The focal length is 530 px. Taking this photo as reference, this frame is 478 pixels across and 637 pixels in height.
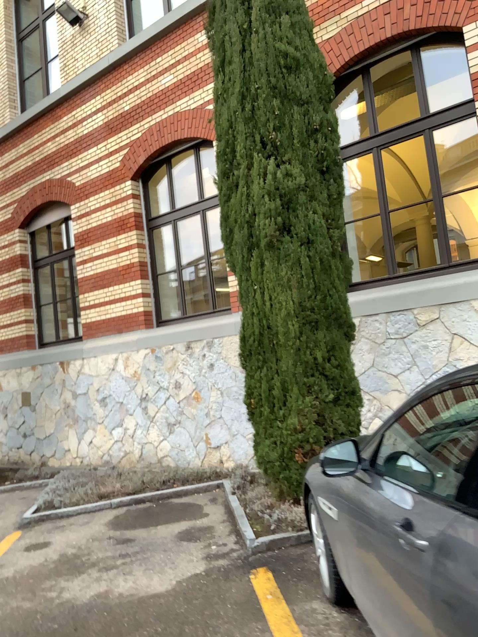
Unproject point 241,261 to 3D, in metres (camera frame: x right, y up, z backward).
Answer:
(0.03, 0.44, -4.67)

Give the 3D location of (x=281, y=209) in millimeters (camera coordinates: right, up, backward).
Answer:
(365, 863, -4477)

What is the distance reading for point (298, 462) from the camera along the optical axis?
4.39m

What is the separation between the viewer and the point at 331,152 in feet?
15.4

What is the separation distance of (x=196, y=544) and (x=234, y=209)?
2.84 metres

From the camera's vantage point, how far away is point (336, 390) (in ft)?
14.5

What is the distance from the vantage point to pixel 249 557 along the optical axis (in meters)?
3.89

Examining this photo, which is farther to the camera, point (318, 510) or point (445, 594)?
point (318, 510)

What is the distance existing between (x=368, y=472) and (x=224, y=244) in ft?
9.58

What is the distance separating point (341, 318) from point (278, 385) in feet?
2.50

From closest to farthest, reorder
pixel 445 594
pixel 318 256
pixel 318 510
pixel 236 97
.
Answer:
pixel 445 594, pixel 318 510, pixel 318 256, pixel 236 97

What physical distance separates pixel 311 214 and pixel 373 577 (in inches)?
120

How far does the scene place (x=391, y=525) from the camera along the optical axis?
180cm

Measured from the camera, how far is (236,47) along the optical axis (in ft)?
15.6

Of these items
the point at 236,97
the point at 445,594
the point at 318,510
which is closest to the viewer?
the point at 445,594

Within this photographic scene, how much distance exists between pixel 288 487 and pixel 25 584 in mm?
2155

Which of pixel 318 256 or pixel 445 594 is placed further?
pixel 318 256

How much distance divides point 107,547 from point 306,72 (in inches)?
177

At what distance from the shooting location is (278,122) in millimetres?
4578

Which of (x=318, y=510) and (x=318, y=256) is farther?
(x=318, y=256)

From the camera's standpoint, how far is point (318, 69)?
4.73 meters

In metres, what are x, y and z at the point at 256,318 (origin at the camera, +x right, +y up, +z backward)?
(0.16, -0.06, -4.61)

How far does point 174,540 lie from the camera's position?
4.50 metres
